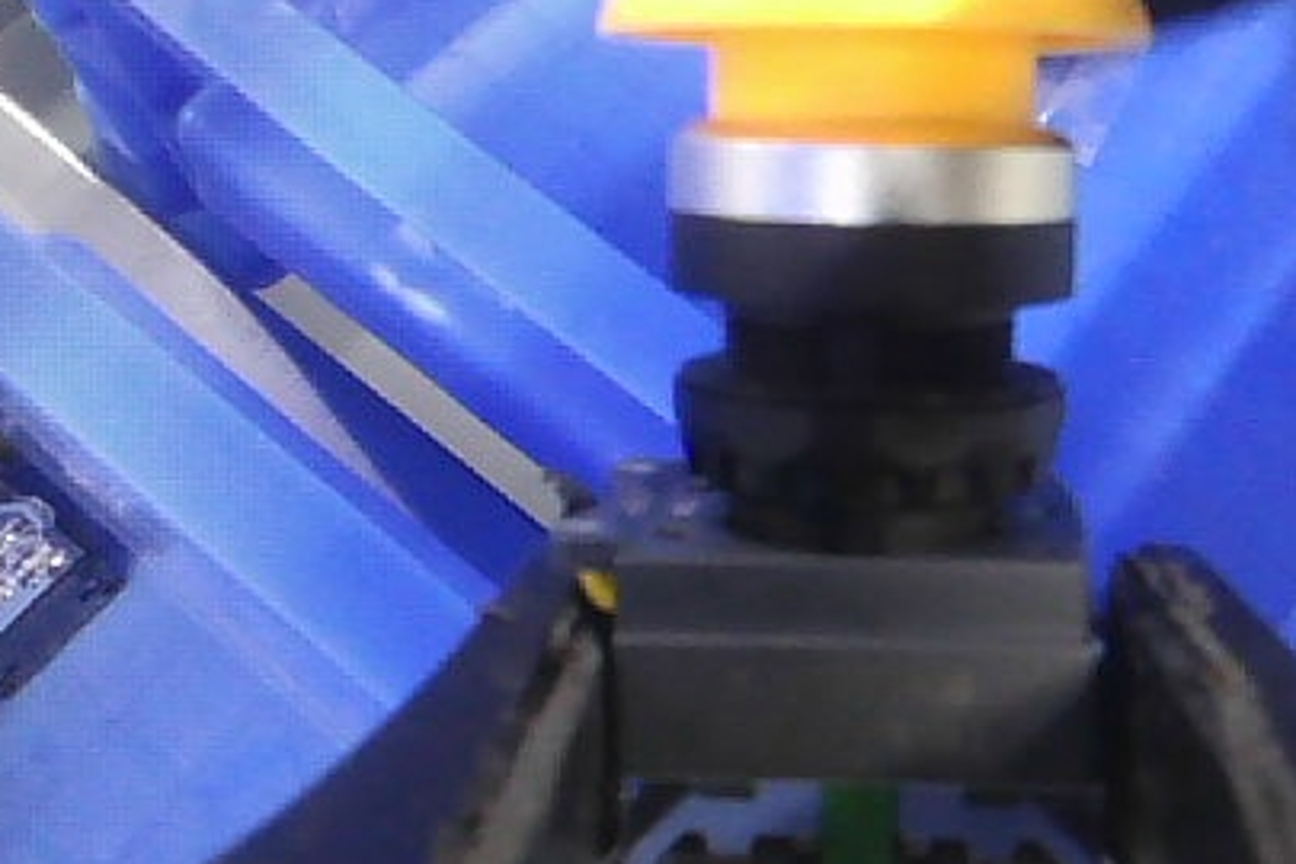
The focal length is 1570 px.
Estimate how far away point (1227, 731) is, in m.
0.086
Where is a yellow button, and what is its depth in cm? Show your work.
Pixel: (843, 40)
Opposite edges: (612, 33), (1124, 50)
Size in pixels = sqrt((1124 - 612)^2 + (50 - 33)^2) = 512 px
Actual size: about 3.7 cm
Depth = focal length * actual size / size in pixels = 1570 * 3.7 / 512 = 11.3 cm
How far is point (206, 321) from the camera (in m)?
0.353
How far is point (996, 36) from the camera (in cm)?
10.8
